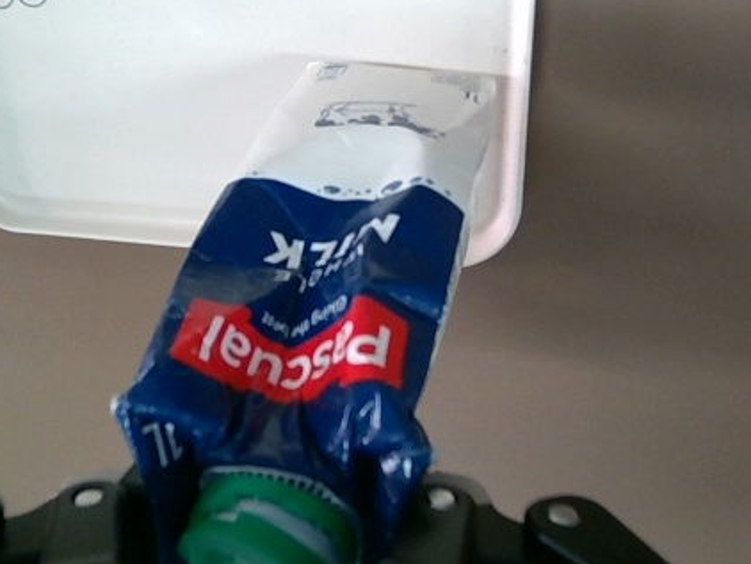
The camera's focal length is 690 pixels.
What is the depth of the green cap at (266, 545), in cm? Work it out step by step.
True size ~ 2.9 cm
Edge pixels: (178, 545), (356, 545)
Size in pixels = 356 - 178 = 178 px
Distance from the camera = focal length * true size / size in pixels = 690 * 2.9 / 178 = 11.2 cm
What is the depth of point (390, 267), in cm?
13.9
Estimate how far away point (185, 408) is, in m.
0.12
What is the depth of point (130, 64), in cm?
33.8
